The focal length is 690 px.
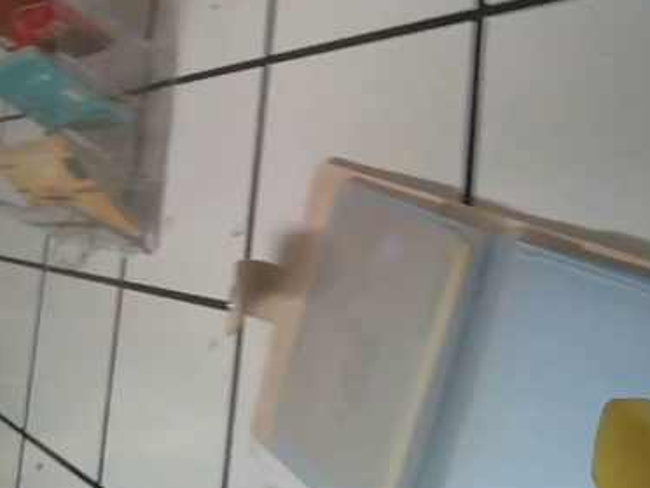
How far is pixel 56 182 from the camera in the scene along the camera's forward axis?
310 millimetres

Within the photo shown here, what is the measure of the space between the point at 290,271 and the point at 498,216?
85mm

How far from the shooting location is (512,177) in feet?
0.63

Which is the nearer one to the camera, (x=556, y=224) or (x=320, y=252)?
(x=556, y=224)

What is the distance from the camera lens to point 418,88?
8.55 inches

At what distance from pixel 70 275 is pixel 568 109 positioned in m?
0.30

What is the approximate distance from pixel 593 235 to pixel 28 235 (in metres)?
0.37

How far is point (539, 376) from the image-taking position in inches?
6.92

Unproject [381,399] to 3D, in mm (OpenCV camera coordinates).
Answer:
(16, 45, 208)

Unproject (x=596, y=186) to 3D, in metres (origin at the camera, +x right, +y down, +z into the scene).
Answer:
(0.067, -0.015, 0.175)

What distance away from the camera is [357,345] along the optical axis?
0.711 feet

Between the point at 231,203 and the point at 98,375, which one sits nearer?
the point at 231,203

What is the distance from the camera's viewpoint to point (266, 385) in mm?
255

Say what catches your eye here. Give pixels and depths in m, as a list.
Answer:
- card holder [540, 354]: 0.176 m
- tray [81, 147]: 0.295 m

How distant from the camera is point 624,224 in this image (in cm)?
17.0

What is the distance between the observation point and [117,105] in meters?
0.31

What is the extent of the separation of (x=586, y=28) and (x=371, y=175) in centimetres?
7.9

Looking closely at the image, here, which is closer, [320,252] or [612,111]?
[612,111]
